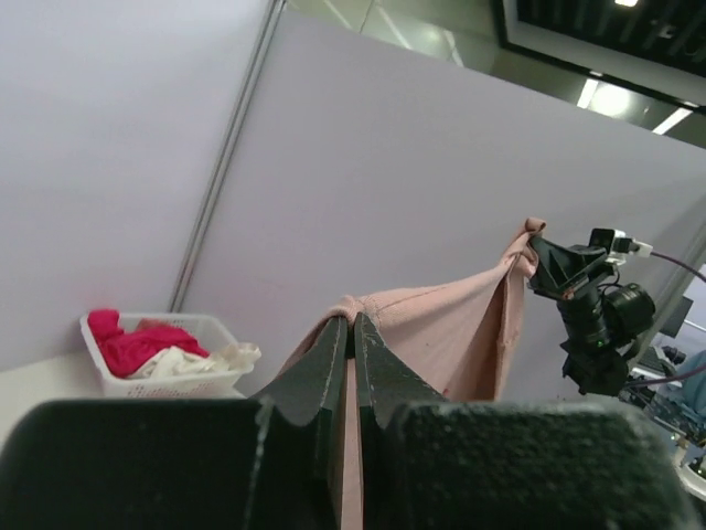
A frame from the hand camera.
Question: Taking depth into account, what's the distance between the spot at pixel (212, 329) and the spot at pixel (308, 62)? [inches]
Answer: 29.3 in.

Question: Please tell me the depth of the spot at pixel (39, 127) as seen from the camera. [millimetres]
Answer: 718 mm.

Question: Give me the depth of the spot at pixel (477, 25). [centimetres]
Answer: 415.5 cm.

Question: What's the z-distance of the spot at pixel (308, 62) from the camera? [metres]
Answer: 1.050 m.

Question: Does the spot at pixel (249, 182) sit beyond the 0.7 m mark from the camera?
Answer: Yes.

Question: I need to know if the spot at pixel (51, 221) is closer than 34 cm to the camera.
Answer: No.

